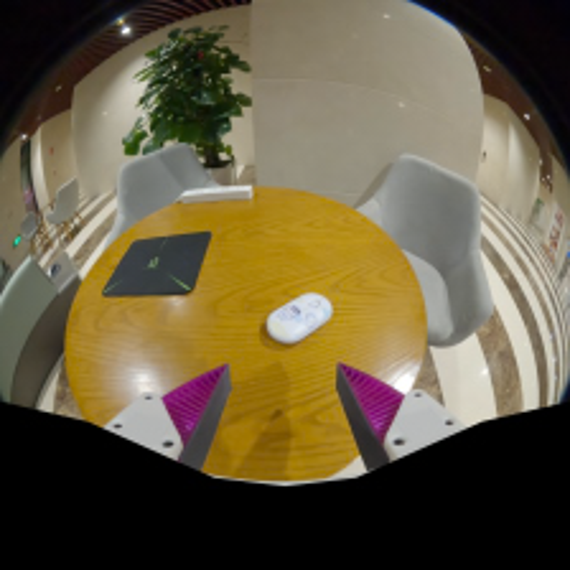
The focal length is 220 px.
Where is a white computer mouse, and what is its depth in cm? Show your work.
Position in the image: (301, 316)
Edges: (289, 304), (309, 333)
Size in the image = √((309 - 289)² + (333 - 304)²) = 35 px
Real size ≈ 5.2 cm
Depth = focal length × real size / size in the image = 220 × 5.2 / 35 = 32.7 cm
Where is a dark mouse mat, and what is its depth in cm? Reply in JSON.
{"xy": [156, 263], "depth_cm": 43.3}
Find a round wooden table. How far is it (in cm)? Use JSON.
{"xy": [230, 357], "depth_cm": 29.4}
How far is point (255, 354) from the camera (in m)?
0.297
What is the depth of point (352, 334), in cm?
31.8
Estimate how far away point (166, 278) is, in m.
0.399
